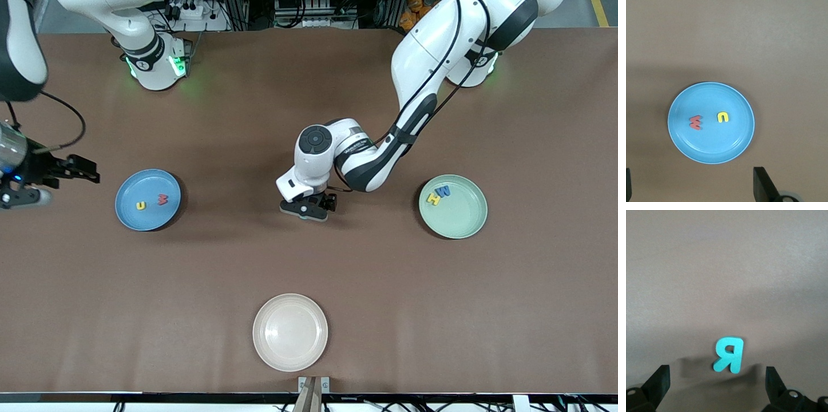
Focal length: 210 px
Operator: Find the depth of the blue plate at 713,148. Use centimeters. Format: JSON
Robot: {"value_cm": 50.7}
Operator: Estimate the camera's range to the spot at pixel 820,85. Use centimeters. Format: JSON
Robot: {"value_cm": 47.9}
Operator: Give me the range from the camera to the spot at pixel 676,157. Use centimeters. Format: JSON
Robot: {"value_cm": 52.1}
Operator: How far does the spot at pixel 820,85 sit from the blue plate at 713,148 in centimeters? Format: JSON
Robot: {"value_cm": 28.1}
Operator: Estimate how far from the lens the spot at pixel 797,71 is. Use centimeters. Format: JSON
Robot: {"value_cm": 47.1}
